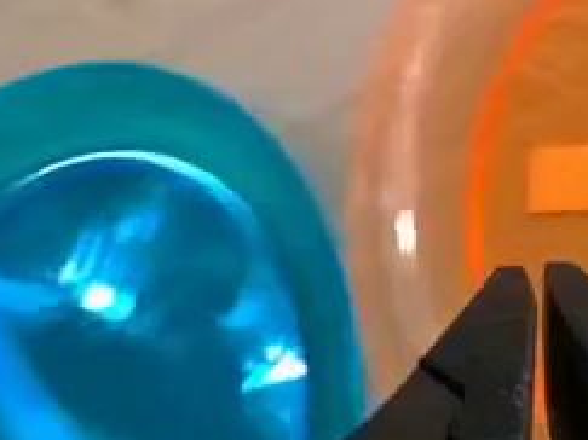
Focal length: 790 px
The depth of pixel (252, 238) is 8.2 inches.
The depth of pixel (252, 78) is 9.8 inches.
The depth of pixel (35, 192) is 9.8 inches.
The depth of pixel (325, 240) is 8.0 inches.
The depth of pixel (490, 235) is 7.0 inches.
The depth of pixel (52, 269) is 9.4 inches.
